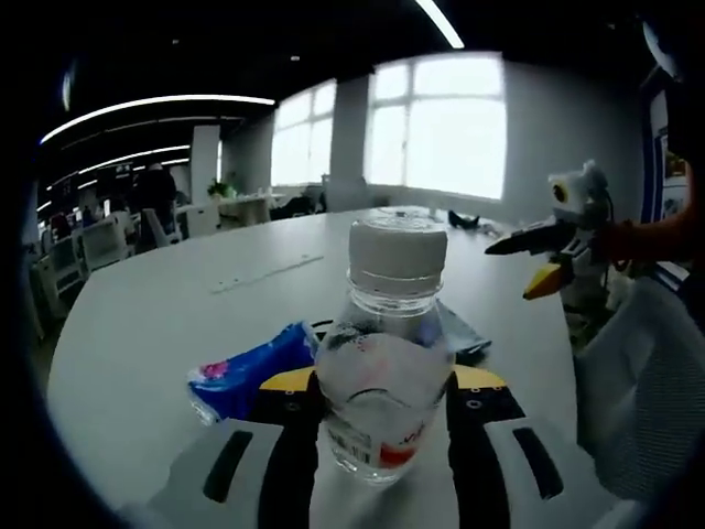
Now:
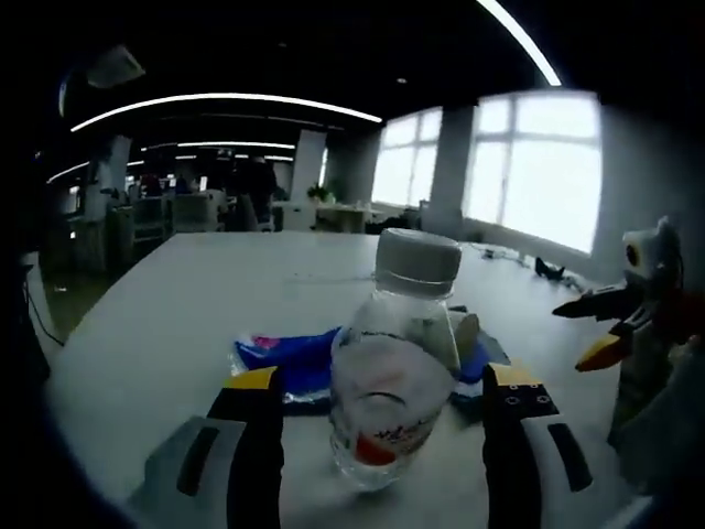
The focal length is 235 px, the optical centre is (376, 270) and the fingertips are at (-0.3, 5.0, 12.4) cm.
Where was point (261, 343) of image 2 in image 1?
[211, 372]
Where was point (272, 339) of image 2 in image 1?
[221, 364]
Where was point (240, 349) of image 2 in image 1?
[196, 389]
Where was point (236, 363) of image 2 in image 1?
[198, 405]
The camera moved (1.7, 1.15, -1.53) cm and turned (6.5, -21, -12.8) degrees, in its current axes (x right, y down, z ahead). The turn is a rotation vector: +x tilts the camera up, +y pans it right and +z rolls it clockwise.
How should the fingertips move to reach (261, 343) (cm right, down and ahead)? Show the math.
Same point in image 1: (211, 372)
Lens distortion: too large to triangulate
Depth by eye: about 24.2 cm
Right of the camera: about -13.5 cm
Down from the camera: about 8.5 cm
From the fingertips = (right, down, depth) - fingertips = (-13.5, 8.5, 24.2) - (-0.3, 5.0, 12.4) = (-13.2, 3.5, 11.8) cm
If I closed now, would that point be between the fingertips? no
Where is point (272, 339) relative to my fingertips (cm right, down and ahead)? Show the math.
Same point in image 1: (221, 364)
Lens distortion: too large to triangulate
Depth by eye: about 25.7 cm
Right of the camera: about -12.7 cm
Down from the camera: about 8.4 cm
From the fingertips = (right, down, depth) - fingertips = (-12.7, 8.4, 25.7) - (-0.3, 5.0, 12.4) = (-12.4, 3.4, 13.3) cm
If I closed now, would that point be between the fingertips? no
